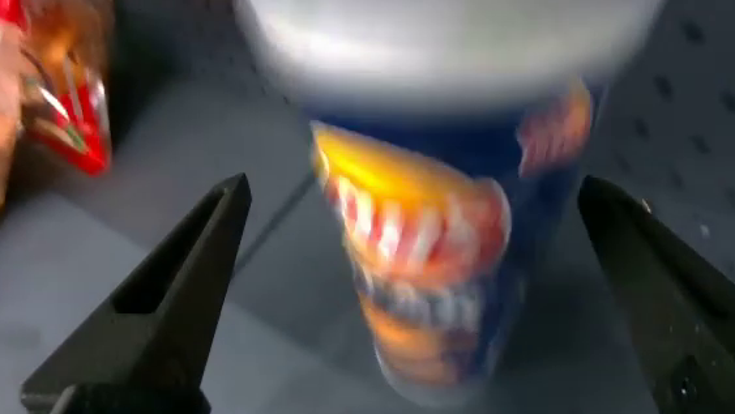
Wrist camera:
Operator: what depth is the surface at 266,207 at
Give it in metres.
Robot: 0.307 metres
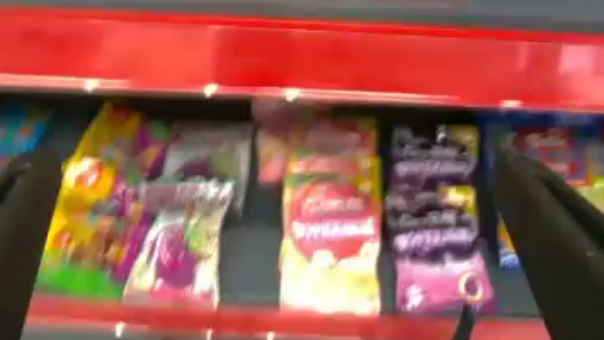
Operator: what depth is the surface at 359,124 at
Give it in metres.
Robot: 0.743 metres
